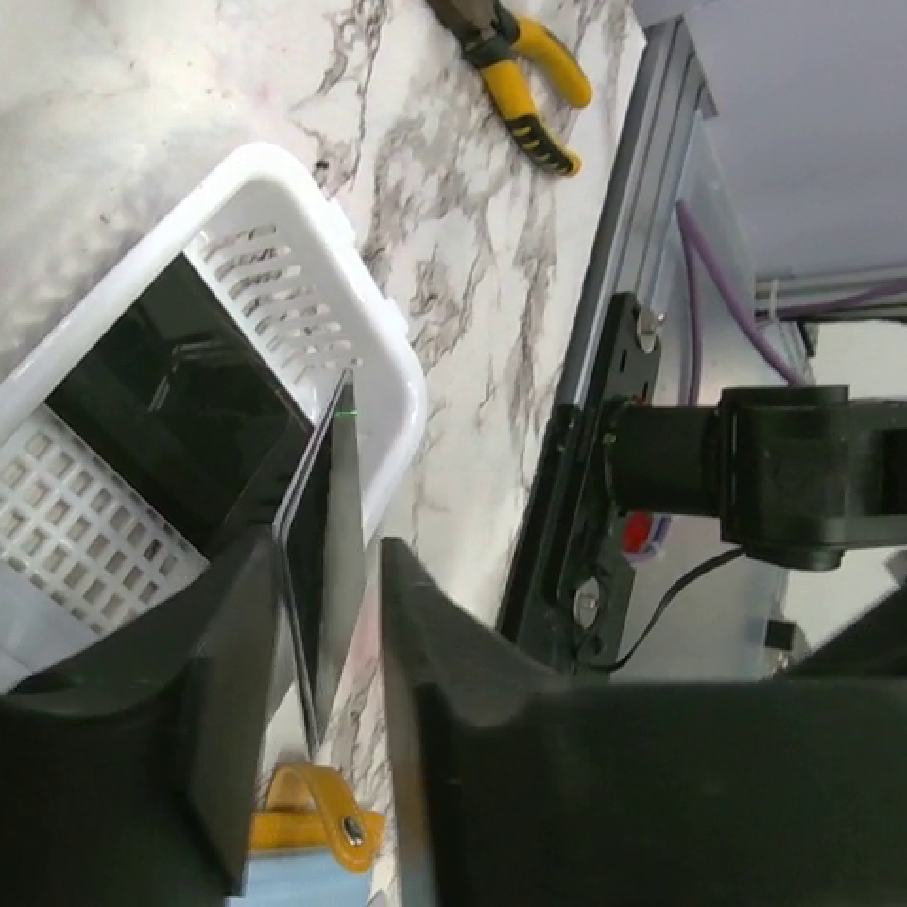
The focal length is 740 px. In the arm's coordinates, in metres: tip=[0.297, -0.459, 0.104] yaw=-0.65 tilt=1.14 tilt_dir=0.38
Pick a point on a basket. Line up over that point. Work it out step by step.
Basket: at (271, 250)
Going straight down, the gripper lands at: (298, 553)
Gap right in the image ≈ 0.045 m (measured in the arm's xy plane; from this camera angle, the point appears left of the landing spot)
Gap up in the image ≈ 0.086 m
Image right, in the arm's axes = (cos(yaw), sin(yaw)) = (cos(-0.65), sin(-0.65)) = (0.796, -0.605)
Image up, in the arm's axes = (-sin(yaw), cos(yaw)) = (0.605, 0.796)
Move = gap right × image right + gap up × image up = 0.045 × (0.796, -0.605) + 0.086 × (0.605, 0.796) = (0.088, 0.041) m
Goal = tip + move = (0.297, -0.459) + (0.088, 0.041) = (0.385, -0.418) m
Distance to move = √(0.088² + 0.041²) = 0.097 m
Lined up before the move (within 0.02 m)? 0.097 ≥ 0.02, so no
